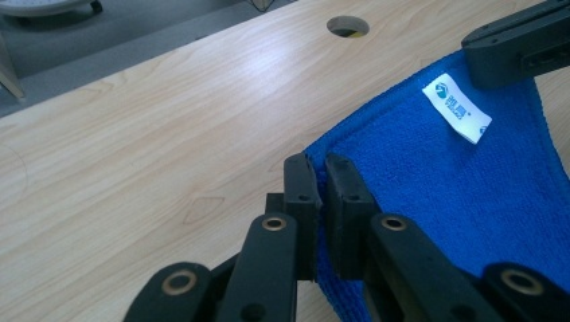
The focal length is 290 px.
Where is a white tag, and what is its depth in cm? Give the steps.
Pixel: (468, 120)
Edge pixels: (432, 83), (482, 133)
Size in pixels = √((482 − 432)² + (133 − 83)²) = 71 px
Physical size ≈ 3.0 cm
Depth = focal length × physical size / size in pixels = 290 × 3.0 / 71 = 12.3 cm
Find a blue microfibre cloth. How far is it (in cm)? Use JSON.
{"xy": [481, 192], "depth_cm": 13.3}
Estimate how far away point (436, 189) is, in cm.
12.3
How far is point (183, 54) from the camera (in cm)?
30.5
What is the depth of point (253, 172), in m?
0.217
